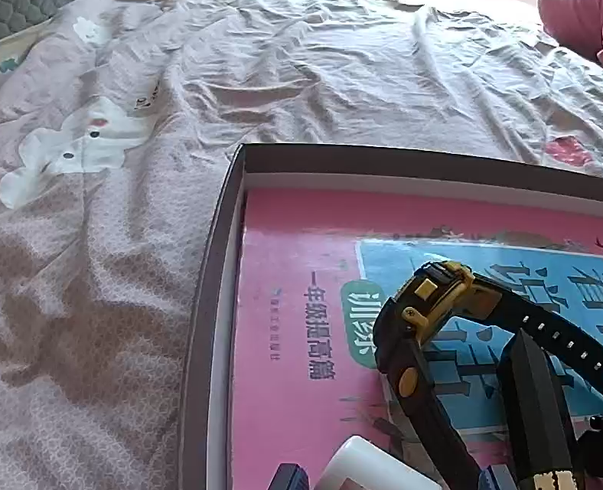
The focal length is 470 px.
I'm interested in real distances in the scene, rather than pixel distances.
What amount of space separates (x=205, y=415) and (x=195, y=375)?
13mm

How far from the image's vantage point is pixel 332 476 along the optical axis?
11.4cm

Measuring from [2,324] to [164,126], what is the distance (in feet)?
0.61

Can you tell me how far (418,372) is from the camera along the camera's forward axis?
14.0cm

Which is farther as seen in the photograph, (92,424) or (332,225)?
(332,225)

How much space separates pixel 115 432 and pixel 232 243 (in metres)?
0.10

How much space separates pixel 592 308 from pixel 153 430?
0.21 meters

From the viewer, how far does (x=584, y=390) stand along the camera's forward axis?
0.17 m

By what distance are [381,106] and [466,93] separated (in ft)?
0.38

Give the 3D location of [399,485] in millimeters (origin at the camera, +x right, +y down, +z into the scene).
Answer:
(24, 62, 110)

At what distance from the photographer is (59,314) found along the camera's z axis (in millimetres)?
194

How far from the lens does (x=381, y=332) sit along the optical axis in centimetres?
15.7

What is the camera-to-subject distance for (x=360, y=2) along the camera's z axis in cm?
77.1

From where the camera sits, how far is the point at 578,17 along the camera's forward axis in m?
0.84

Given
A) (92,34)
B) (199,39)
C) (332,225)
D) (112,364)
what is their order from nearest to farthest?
1. (112,364)
2. (332,225)
3. (199,39)
4. (92,34)

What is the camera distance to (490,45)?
2.131 feet

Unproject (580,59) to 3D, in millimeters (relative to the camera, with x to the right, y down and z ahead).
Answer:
(456, -357, 684)

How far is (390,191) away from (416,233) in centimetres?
4.0

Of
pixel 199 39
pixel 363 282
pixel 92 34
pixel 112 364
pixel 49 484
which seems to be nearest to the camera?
pixel 49 484

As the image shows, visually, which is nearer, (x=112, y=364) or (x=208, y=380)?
(x=208, y=380)

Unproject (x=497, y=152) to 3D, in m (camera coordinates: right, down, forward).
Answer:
(0.154, -0.081, 0.358)

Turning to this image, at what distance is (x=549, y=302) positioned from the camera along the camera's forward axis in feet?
0.69

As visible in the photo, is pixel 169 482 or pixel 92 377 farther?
pixel 92 377
